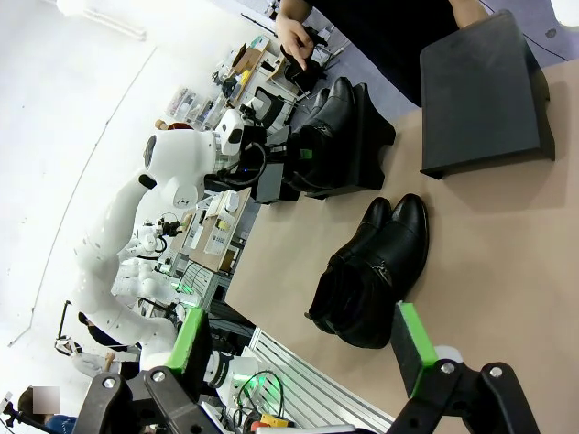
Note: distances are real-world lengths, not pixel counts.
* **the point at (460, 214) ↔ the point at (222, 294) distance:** 198 centimeters.
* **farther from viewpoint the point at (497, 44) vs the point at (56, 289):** The point at (56, 289).
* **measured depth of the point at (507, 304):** 34 centimeters.
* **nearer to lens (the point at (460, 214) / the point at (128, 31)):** The point at (460, 214).
